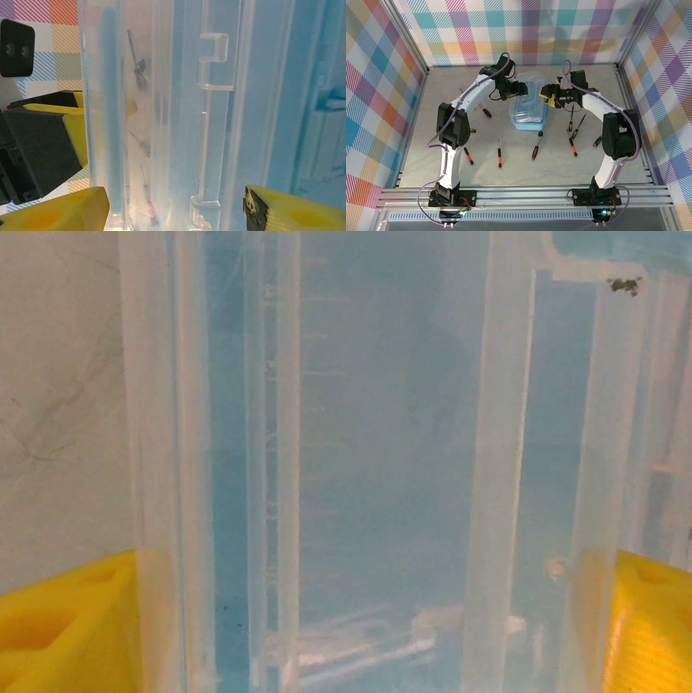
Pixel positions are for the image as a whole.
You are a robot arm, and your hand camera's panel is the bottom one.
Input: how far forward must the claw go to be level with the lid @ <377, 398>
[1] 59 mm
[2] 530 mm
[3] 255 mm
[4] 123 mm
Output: [4] 123 mm
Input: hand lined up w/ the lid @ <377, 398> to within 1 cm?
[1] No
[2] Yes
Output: [1] No
